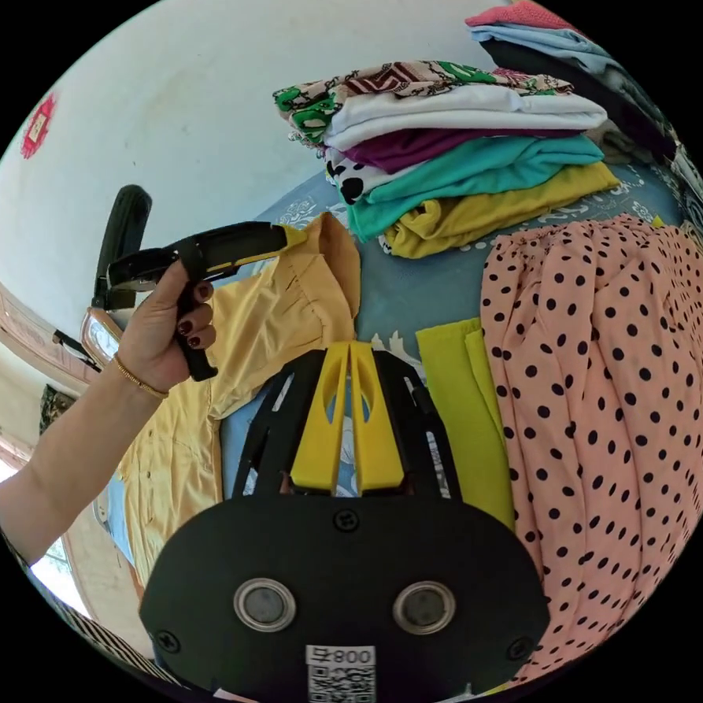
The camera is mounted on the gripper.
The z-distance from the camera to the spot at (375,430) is 7 cm.
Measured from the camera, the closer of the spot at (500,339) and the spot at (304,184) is the spot at (500,339).
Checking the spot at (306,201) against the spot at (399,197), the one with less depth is the spot at (399,197).
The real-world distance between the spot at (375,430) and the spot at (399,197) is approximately 18 cm.
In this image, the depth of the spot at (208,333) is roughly 17 cm.
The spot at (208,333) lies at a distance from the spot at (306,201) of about 43 cm.
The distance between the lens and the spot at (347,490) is 16 cm.
